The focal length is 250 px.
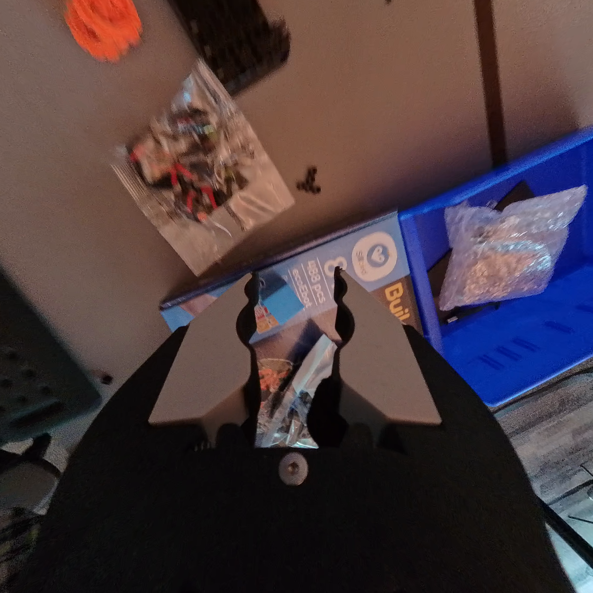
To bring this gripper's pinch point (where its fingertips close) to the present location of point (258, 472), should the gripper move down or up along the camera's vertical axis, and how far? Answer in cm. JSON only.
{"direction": "down", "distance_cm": 4.9}

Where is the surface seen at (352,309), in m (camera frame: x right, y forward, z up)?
(0.023, 0.101, -0.005)

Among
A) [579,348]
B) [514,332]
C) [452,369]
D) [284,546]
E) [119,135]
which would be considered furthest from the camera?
[514,332]

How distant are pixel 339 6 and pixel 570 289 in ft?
1.38

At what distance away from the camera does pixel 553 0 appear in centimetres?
25.3

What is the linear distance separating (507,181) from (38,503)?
2.597ft

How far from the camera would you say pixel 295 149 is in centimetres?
24.6

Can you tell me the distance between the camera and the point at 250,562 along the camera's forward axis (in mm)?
38

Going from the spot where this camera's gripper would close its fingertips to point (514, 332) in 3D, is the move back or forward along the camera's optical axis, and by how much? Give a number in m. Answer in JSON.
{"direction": "forward", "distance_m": 0.153}

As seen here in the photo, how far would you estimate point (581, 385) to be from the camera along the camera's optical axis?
153.1 centimetres

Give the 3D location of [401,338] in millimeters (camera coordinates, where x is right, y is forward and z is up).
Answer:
(37, 87, -15)

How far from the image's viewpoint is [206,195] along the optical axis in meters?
0.23

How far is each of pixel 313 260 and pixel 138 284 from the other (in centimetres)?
17.8

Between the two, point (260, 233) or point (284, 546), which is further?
point (260, 233)

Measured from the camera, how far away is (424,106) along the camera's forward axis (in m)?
0.26

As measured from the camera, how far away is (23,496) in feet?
1.21

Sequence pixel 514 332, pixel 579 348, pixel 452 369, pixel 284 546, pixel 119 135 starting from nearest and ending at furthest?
pixel 284 546 → pixel 452 369 → pixel 119 135 → pixel 579 348 → pixel 514 332

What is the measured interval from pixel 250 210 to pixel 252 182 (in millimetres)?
25

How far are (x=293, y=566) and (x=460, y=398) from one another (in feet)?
0.18

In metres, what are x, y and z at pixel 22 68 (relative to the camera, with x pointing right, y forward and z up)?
(-0.213, 0.193, 0.177)

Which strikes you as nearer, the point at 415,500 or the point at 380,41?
the point at 415,500

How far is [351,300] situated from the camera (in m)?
0.11

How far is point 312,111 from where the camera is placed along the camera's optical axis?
0.24 meters

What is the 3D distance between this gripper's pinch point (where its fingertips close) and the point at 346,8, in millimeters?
257

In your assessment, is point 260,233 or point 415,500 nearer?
point 415,500

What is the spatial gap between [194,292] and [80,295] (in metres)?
0.13

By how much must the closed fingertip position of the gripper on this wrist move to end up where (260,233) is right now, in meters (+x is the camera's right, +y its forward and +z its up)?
(-0.038, 0.108, 0.051)
